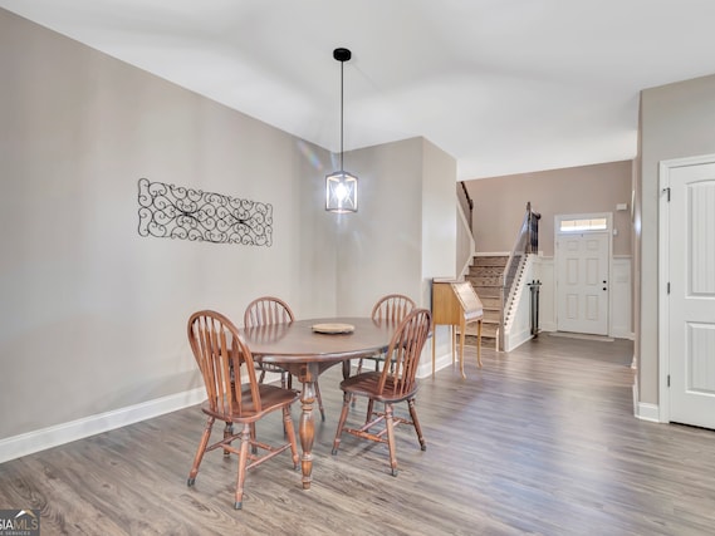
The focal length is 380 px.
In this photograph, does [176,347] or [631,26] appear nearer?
[631,26]

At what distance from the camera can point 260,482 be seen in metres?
2.09

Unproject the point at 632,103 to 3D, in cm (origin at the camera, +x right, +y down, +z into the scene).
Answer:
(241, -144, 329)

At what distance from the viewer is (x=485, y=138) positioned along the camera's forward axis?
4256 millimetres

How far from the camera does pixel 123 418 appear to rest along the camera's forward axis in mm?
2810

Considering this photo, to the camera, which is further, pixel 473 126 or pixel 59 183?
pixel 473 126

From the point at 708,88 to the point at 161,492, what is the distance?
450 centimetres

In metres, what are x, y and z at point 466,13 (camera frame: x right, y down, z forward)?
(0.64, -1.50, 2.21)

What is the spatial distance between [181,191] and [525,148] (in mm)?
3851

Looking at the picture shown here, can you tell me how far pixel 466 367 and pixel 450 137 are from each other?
270 cm

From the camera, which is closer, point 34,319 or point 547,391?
point 34,319

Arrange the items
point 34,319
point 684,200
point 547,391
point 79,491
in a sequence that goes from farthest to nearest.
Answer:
point 547,391 → point 684,200 → point 34,319 → point 79,491

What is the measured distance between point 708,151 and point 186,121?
410 cm

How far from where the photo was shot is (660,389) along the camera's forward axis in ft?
9.64

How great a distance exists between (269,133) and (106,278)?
6.93 ft

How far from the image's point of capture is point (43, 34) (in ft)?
8.02

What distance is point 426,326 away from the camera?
2.32m

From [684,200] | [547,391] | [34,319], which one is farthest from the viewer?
[547,391]

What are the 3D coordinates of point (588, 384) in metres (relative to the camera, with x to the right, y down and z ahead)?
(2.37, 1.20, 3.85)

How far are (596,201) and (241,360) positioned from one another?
725cm

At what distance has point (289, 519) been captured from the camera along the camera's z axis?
1784 millimetres

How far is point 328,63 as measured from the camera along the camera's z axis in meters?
2.81

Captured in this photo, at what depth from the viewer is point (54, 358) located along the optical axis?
8.17 ft
